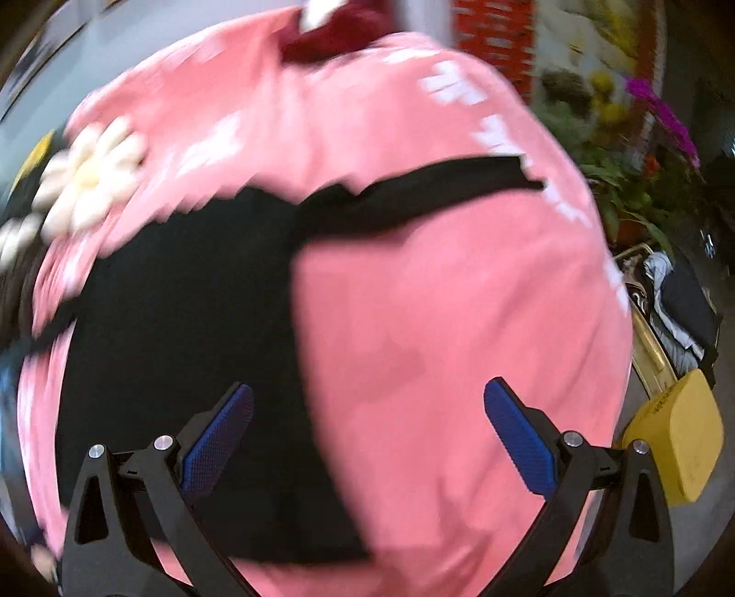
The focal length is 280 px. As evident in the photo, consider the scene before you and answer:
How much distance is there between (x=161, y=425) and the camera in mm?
185

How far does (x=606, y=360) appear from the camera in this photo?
0.219 metres

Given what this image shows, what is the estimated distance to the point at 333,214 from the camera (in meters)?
0.334

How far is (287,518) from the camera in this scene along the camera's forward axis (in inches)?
6.02

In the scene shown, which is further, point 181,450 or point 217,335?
point 217,335

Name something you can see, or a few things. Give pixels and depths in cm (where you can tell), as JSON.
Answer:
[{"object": "pink bedspread", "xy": [459, 345], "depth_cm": 24.9}, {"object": "yellow stool", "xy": [679, 441]}]

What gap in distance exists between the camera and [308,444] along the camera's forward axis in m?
0.190

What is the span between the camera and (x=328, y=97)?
1.794ft

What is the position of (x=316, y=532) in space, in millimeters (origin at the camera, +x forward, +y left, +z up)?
(148, 36, -167)

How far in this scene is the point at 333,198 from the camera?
1.129 feet

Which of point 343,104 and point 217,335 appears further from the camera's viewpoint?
point 343,104

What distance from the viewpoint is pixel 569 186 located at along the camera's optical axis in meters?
0.351

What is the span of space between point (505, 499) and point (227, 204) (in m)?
0.489

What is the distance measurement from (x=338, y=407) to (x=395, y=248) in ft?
0.656

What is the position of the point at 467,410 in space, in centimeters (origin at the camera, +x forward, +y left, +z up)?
(21.2, -8.3, -9.3)

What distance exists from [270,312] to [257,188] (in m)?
0.234

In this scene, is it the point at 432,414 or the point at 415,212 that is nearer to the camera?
the point at 432,414

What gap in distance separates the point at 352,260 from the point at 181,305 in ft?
0.673
